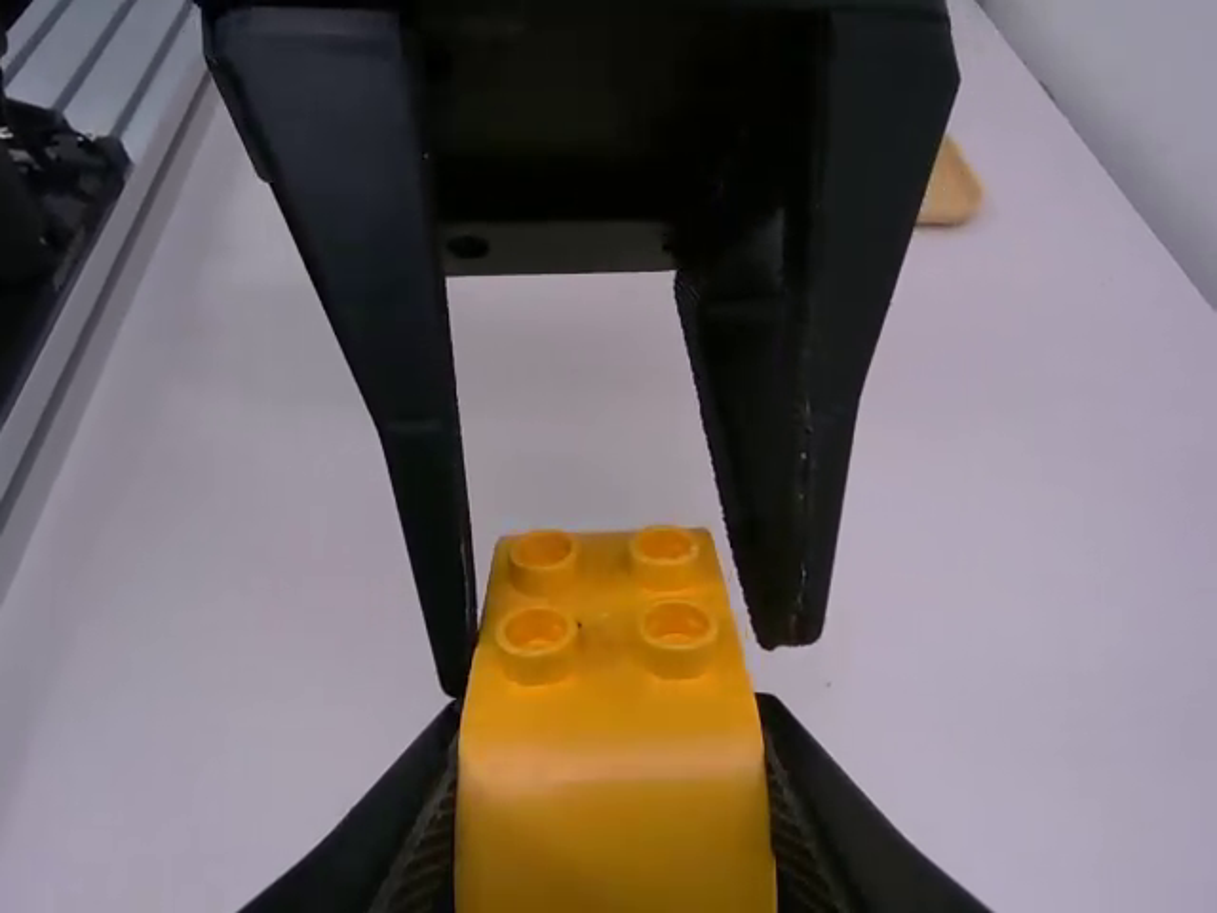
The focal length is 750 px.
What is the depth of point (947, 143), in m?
0.55
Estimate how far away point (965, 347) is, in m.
0.44
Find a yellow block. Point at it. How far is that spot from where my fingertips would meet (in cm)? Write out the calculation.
Where the fingertips would meet: pixel (616, 738), depth ≈ 9.5 cm
Yellow block: pixel (611, 788), depth ≈ 7.4 cm
Ahead = object depth - fingertip depth = 7.4 - 9.5 = -2.1 cm
Right of the fingertips ≈ -0.1 cm
Down from the fingertips ≈ -0.3 cm
Distance = sqrt(ahead^2 + right^2 + down^2) = sqrt((-2.1)^2 + (-0.1)^2 + (-0.3)^2) = 2.1 cm
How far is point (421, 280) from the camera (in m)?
0.08
